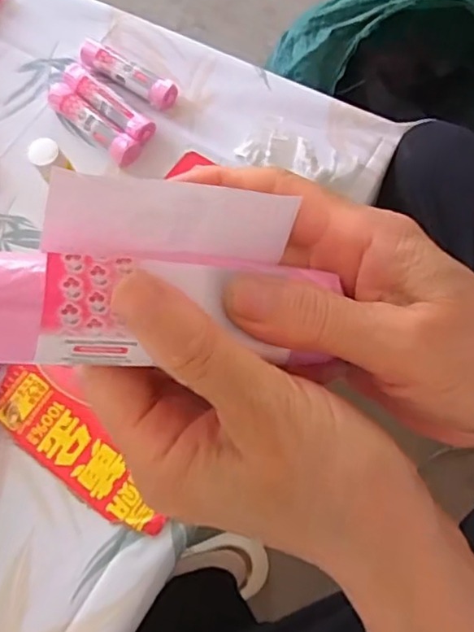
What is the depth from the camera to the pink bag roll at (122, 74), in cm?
68.9
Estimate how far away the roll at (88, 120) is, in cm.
66.1
